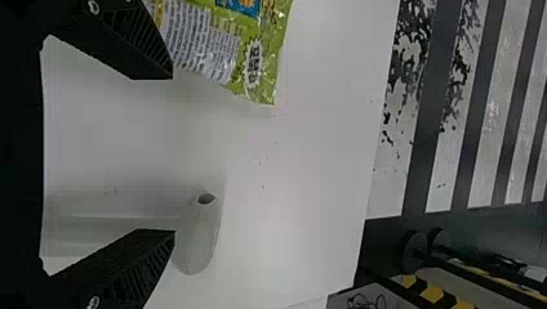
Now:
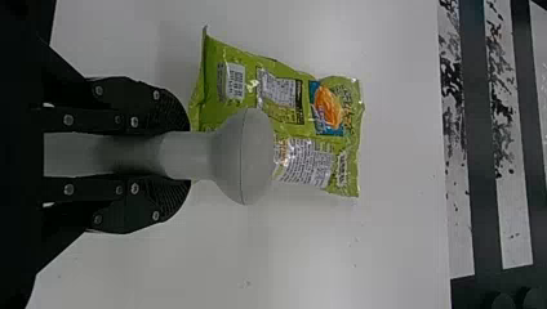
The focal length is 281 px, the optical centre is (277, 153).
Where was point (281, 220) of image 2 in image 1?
[169, 121]
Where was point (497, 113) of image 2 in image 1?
[455, 70]
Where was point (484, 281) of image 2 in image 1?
[407, 221]
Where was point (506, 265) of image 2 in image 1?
[428, 210]
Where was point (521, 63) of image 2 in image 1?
[490, 22]
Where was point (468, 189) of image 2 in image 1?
[413, 140]
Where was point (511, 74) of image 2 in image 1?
[478, 31]
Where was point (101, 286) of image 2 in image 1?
out of view
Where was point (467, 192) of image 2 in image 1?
[411, 142]
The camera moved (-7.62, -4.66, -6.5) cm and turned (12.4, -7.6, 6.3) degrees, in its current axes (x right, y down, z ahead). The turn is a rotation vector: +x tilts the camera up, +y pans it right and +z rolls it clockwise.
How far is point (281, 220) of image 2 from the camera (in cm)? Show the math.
Match in image 1: (169, 121)
Lens distortion: small
Without the rotation = (169, 121) rotated by (-12.4, 7.6, -6.3) degrees = (210, 192)
Parallax in x = 210 - 281 = -71 px
Pixels from centre = 210 - 277 = -67 px
Depth = (focal length × move right - pixels from centre × move ahead) / parallax = (281 × (-7.62) - (-67) × (-6.5)) / (-71) = (-2141.22 - 435.5) / (-71) = -2576.72 / (-71) = 36.3 cm
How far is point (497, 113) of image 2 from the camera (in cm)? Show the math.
Match in image 1: (455, 70)
Lens distortion: small
Without the rotation = (455, 70) rotated by (-12.4, 7.6, -6.3) degrees = (494, 107)
Parallax in y = 107 - 113 = -6 px, too small to triangulate
Depth ≈ 205.1 cm
